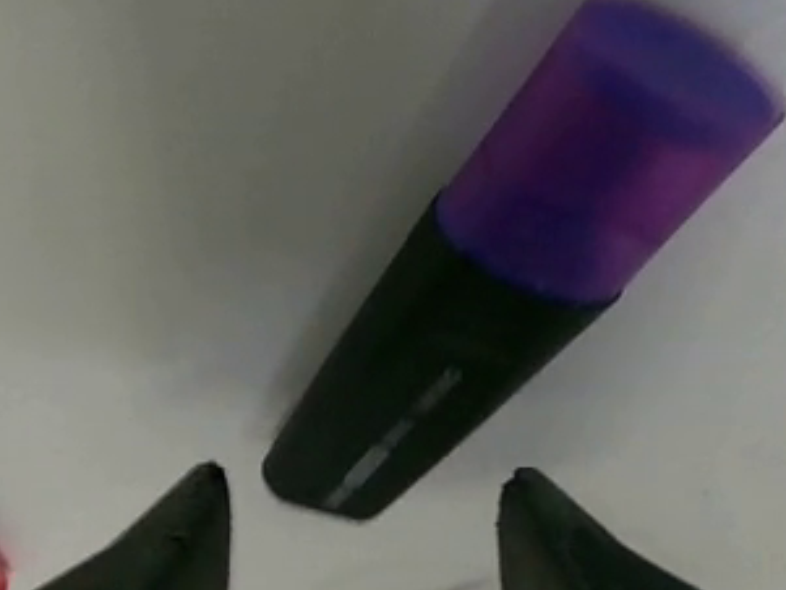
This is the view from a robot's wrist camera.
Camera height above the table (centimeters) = 10.0
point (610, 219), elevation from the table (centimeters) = 1.6
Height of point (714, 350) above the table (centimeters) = 0.0
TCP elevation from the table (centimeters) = 2.2
